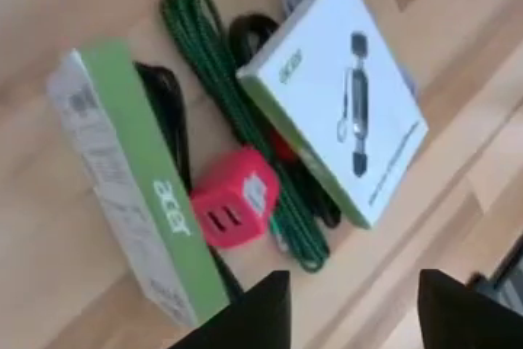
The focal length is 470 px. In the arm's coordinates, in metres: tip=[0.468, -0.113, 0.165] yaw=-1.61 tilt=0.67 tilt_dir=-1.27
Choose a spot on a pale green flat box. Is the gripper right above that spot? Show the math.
Pale green flat box: at (132, 183)
Spot straight below the gripper: (212, 235)
Gap right in the picture ≈ -0.027 m
Gap up in the picture ≈ 0.021 m
Picture right, in the arm's axes = (cos(yaw), sin(yaw)) = (cos(-1.61), sin(-1.61)) = (-0.039, -0.999)
Picture up, in the arm's axes = (-sin(yaw), cos(yaw)) = (0.999, -0.039)
Move = gap right × picture right + gap up × picture up = -0.027 × (-0.039, -0.999) + 0.021 × (0.999, -0.039) = (0.022, 0.026) m
Target = tip + move = (0.468, -0.113) + (0.022, 0.026) = (0.490, -0.087) m
Distance to move = √(0.022² + 0.026²) = 0.034 m
Lined up (within 0.02 m)? 0.034 ≥ 0.02, so no
